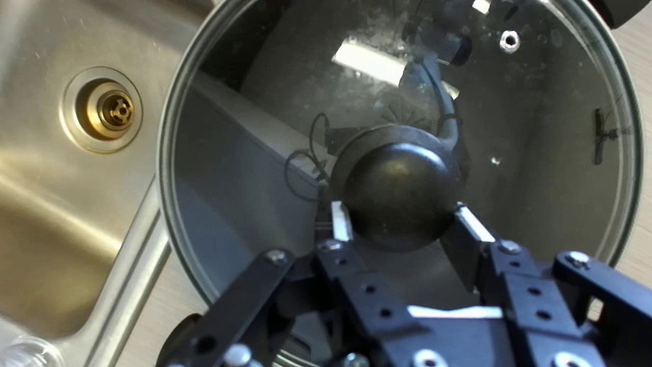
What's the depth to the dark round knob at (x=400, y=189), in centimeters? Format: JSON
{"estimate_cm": 15.4}

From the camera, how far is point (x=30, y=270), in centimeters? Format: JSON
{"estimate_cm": 43.7}

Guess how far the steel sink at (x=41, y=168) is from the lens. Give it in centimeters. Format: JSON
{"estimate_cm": 51.6}

